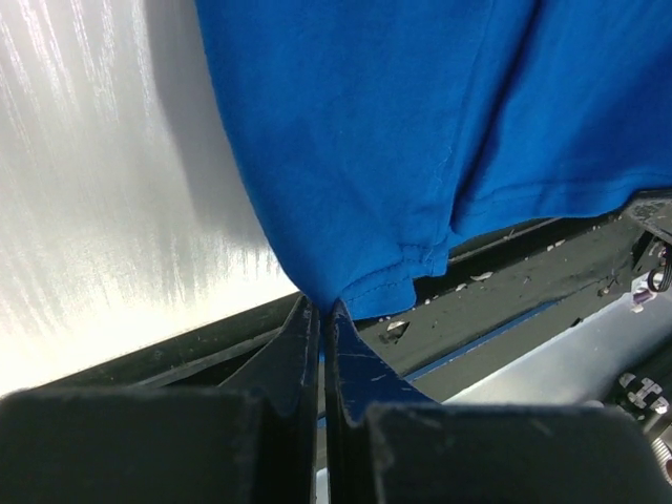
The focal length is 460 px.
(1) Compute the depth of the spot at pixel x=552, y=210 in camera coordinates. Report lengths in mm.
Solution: I'd estimate 222 millimeters.
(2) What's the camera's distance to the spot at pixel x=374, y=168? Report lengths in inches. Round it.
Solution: 6 inches from the camera.
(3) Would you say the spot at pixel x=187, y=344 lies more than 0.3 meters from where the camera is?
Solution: No
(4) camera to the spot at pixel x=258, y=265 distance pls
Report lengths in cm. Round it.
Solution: 16 centimeters, roughly.
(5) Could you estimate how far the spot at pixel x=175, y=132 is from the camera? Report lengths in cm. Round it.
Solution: I'd say 12 centimeters.
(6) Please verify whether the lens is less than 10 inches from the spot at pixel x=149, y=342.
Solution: Yes
